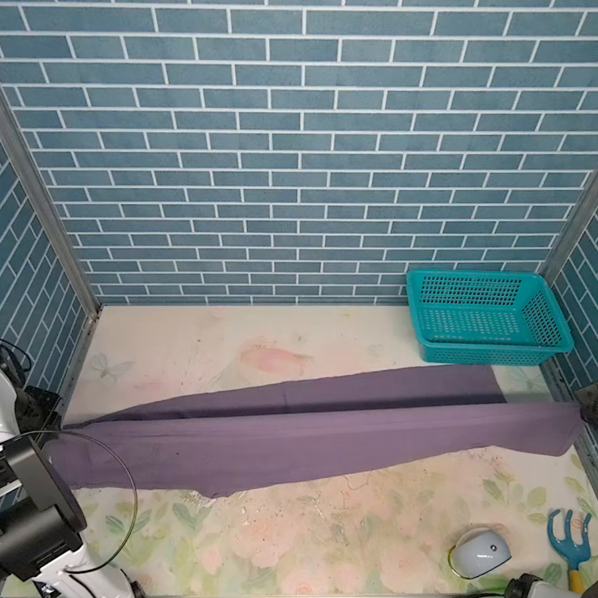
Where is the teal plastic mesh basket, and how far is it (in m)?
(456, 317), 1.225 m
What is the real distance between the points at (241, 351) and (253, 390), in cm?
11.6
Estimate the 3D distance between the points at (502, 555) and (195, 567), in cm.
52.9
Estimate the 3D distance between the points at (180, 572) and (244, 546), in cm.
11.8
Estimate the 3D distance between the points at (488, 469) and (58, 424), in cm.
83.8
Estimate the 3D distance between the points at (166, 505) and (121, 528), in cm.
8.9
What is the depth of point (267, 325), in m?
1.223
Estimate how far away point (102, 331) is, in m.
1.193
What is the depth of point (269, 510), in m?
0.886
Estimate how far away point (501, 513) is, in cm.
88.8
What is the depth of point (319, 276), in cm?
118.7
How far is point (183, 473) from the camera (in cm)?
91.9
